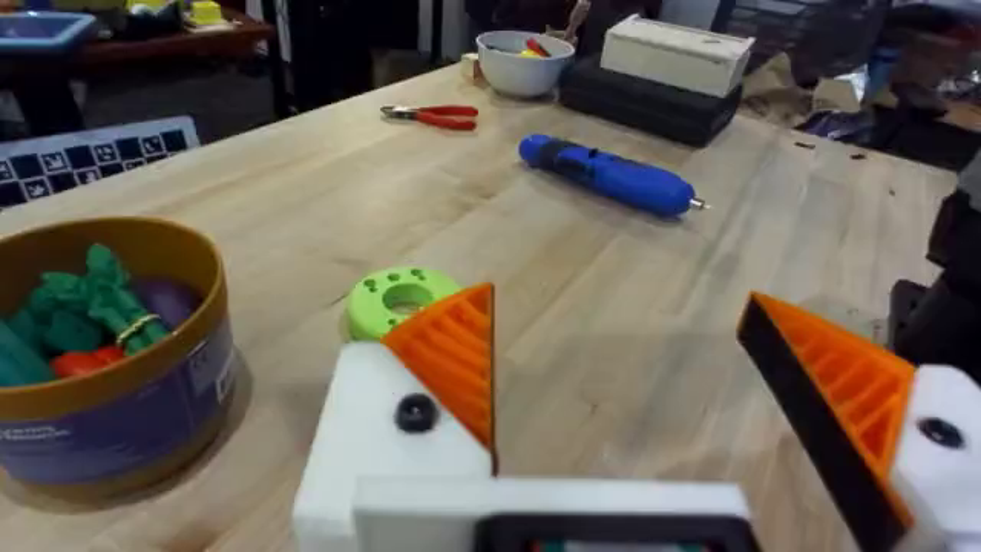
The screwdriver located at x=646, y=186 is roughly 0.042 meters across.
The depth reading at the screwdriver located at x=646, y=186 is 0.576 meters.
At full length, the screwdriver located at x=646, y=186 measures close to 0.215 meters.
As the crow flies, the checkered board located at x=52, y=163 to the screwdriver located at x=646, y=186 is 1.378 meters.
